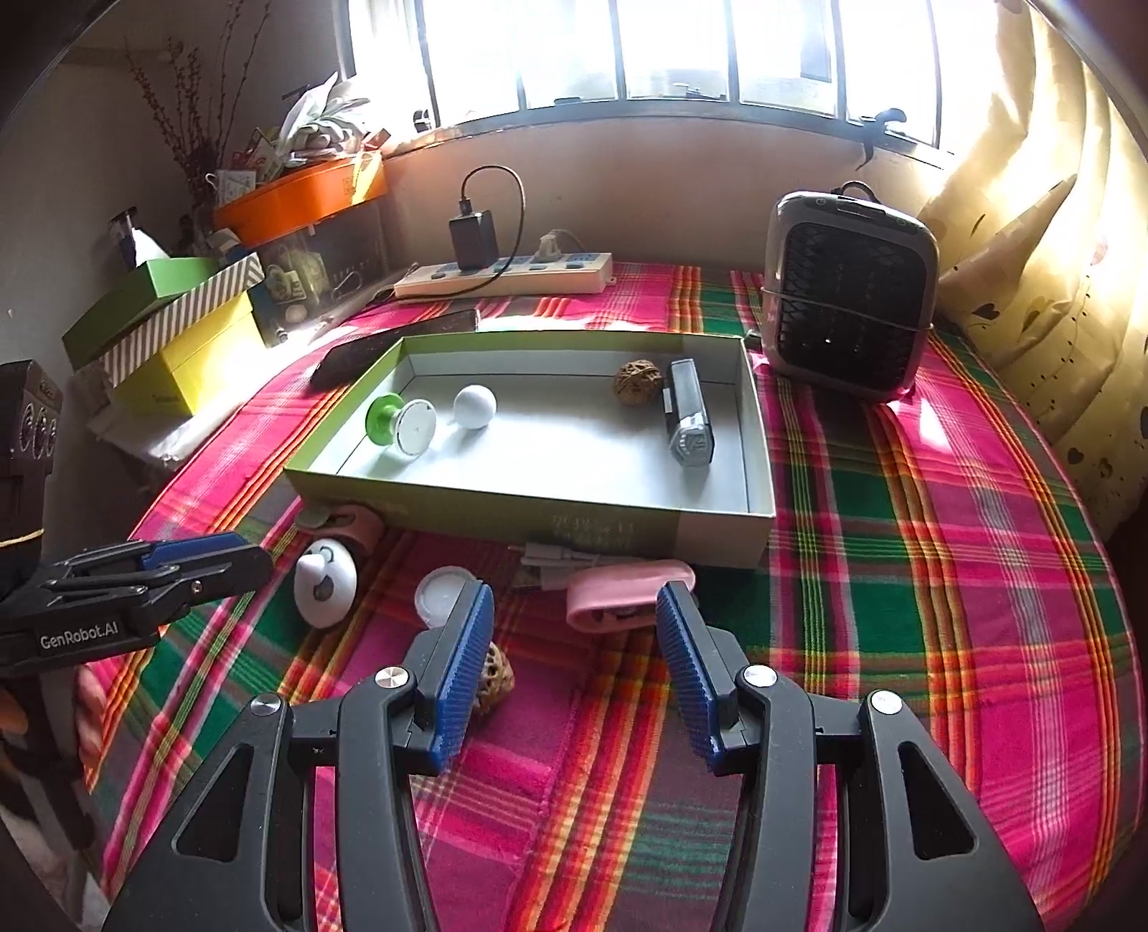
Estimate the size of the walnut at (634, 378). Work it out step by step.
Actual size ~ 2.6 cm
Endpoints: (625, 365), (650, 402)
Size in pixels = sqrt((650 - 625)**2 + (402 - 365)**2) = 45 px
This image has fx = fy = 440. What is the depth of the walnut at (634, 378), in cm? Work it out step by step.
Depth = focal length * actual size / size in pixels = 440 * 2.6 / 45 = 25.4 cm
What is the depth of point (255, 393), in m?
0.358
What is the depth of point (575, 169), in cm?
46.9
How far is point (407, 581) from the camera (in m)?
0.189
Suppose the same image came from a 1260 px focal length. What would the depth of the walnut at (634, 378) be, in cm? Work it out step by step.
Depth = focal length * actual size / size in pixels = 1260 * 2.6 / 45 = 72.8 cm
